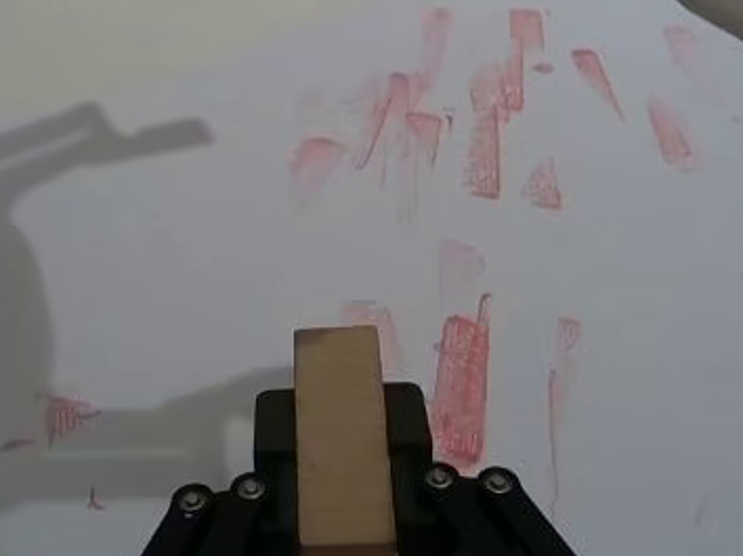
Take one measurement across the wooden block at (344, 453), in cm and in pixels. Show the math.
Real size ~ 1.6 cm
Endpoints: (298, 455), (388, 452)
Size in the image = sqrt((388 - 298)**2 + (455 - 452)**2) = 90 px
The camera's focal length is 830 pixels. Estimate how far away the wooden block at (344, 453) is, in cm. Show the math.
Depth = focal length * real size / size in the image = 830 * 1.6 / 90 = 14.8 cm
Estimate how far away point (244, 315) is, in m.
0.21
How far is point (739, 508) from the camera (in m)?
0.20
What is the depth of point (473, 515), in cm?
13.8
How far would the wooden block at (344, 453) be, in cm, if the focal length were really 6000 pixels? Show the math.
Depth = focal length * real size / size in the image = 6000 * 1.6 / 90 = 106.7 cm
